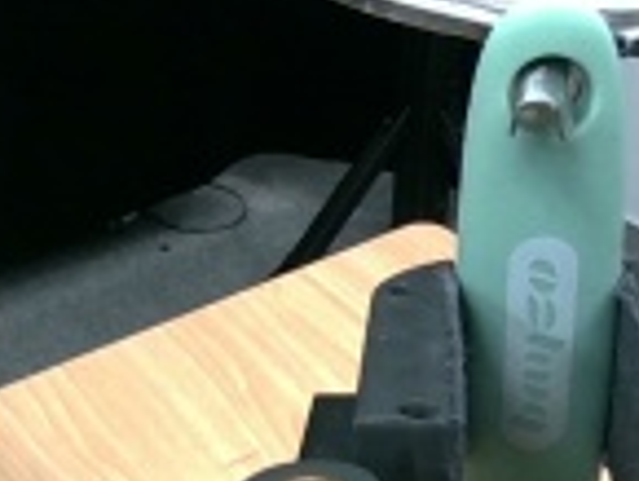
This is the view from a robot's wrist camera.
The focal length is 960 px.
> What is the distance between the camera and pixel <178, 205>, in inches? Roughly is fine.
Looking through the camera, pixel <178, 205> is about 81 inches away.
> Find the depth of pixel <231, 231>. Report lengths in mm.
Seen from the camera, pixel <231, 231> lies at a depth of 1971 millimetres.
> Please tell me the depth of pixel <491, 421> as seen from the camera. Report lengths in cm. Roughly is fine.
Pixel <491, 421> has a depth from the camera of 10 centimetres.
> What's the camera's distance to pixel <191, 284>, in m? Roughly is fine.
Relative to the camera, pixel <191, 284> sits at a depth of 1.81 metres.
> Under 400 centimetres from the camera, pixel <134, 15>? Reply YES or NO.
YES
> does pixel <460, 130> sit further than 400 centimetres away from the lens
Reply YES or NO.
NO
